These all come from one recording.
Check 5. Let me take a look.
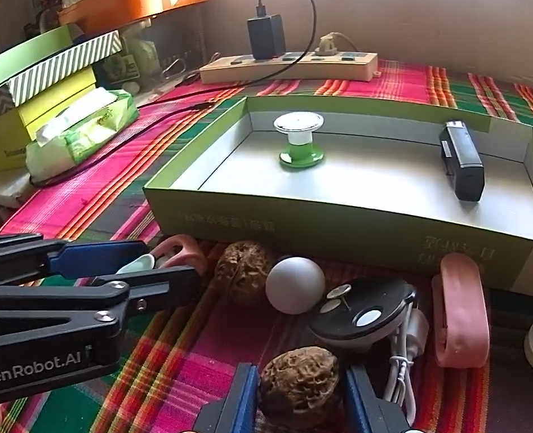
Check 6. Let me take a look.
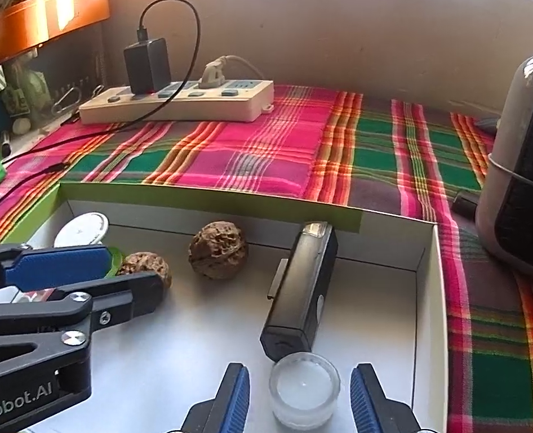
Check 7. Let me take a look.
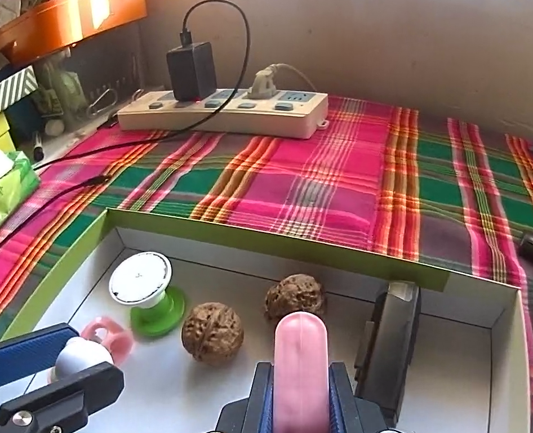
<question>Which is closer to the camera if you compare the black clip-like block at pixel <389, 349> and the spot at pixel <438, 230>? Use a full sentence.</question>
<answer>Between the black clip-like block at pixel <389, 349> and the spot at pixel <438, 230>, the one closer to the camera is the black clip-like block at pixel <389, 349>.</answer>
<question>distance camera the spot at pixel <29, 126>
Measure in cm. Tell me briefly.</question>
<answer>The spot at pixel <29, 126> sits 47.7 cm from the camera.</answer>
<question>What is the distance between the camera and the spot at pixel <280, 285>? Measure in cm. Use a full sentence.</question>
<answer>Along the camera's viewing axis, the spot at pixel <280, 285> is 15.2 cm out.</answer>
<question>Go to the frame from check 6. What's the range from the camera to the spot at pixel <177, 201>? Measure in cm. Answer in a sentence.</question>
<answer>The distance from the camera to the spot at pixel <177, 201> comes out to 19.4 cm.</answer>
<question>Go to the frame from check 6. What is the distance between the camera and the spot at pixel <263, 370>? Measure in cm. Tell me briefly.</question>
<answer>The spot at pixel <263, 370> sits 13.6 cm from the camera.</answer>
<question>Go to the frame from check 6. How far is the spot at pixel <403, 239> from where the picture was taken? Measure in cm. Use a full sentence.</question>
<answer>Along the camera's viewing axis, the spot at pixel <403, 239> is 16.4 cm out.</answer>
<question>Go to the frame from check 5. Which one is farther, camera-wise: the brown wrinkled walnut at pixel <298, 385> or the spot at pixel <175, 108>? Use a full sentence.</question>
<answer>Between the spot at pixel <175, 108> and the brown wrinkled walnut at pixel <298, 385>, the one that lies farther from the camera is the spot at pixel <175, 108>.</answer>
